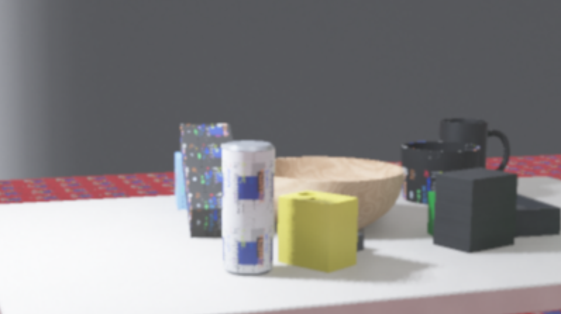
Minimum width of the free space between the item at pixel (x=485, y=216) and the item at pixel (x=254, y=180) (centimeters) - 22.4 cm
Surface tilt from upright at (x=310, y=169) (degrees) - 7°
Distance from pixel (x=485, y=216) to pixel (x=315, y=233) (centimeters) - 21.9 cm
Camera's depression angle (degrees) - 8°
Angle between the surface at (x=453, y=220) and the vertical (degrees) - 0°
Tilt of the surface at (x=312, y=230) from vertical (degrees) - 0°
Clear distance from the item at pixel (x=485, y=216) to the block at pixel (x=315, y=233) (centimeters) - 13.8 cm
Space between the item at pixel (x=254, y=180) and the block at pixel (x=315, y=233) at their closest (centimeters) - 2.3 cm
